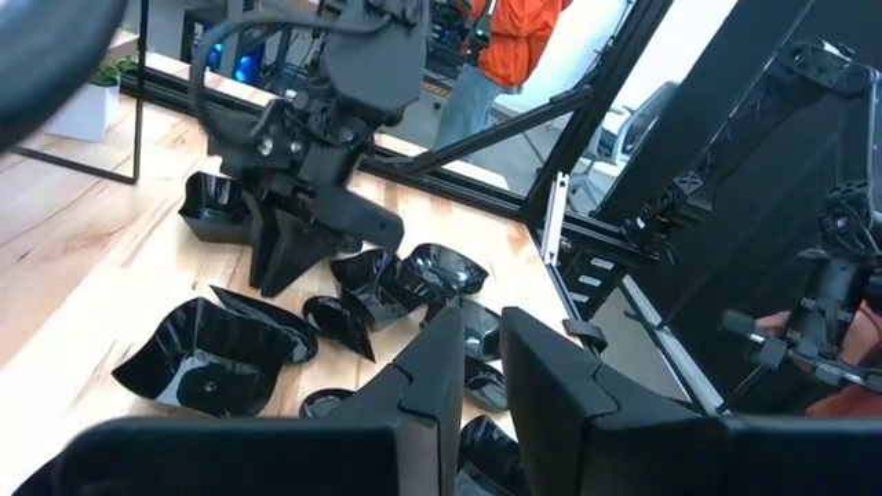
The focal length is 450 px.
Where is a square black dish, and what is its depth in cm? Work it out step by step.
Location: (203, 369)
Edges: (149, 339), (273, 386)
Apparent span = √((273 - 149)² + (386 - 339)²) = 133 px
Real span ≈ 8.8 cm
Depth = focal length × real span / apparent span = 450 × 8.8 / 133 = 29.8 cm
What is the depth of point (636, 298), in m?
2.52
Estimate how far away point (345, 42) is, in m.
0.27
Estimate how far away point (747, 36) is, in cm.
229.2
